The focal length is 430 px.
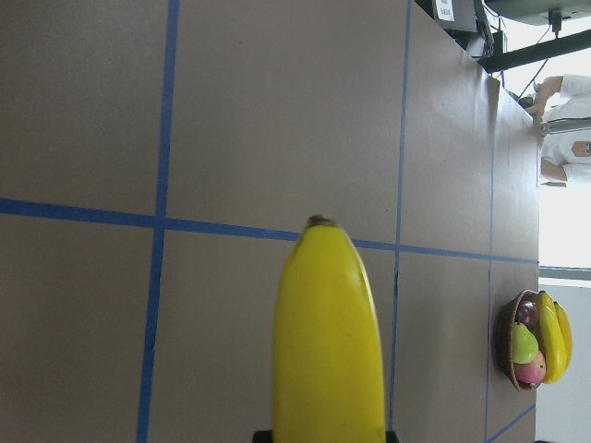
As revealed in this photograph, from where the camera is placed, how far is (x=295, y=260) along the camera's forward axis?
15.3cm

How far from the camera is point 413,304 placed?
683 mm

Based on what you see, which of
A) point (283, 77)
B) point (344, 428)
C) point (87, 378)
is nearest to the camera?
point (344, 428)

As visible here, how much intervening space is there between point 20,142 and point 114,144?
0.06m

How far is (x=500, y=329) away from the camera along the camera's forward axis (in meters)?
0.96

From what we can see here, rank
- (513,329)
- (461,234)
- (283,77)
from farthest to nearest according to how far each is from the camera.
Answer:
(513,329) → (461,234) → (283,77)

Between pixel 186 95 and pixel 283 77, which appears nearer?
pixel 186 95

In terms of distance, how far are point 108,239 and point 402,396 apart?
0.51m

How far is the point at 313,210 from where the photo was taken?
50.5cm

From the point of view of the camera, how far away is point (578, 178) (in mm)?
2053

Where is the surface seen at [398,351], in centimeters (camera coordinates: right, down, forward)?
(15.6, 19.4, 64.8)

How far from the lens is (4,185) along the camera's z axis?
279mm

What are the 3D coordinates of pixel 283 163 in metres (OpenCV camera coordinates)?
(-0.013, -0.065, 0.470)

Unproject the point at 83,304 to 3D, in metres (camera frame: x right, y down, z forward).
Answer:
(-0.156, 0.060, 0.315)

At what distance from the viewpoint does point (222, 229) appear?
40.7cm

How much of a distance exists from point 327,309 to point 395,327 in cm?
53.8

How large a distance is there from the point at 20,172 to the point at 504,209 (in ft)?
3.24

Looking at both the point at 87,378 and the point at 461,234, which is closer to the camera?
the point at 87,378

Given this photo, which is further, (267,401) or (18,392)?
(267,401)

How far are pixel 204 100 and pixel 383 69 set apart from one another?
1.073 feet

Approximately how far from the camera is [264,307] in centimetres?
44.7

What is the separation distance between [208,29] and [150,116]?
107 mm

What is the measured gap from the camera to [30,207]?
0.952 feet
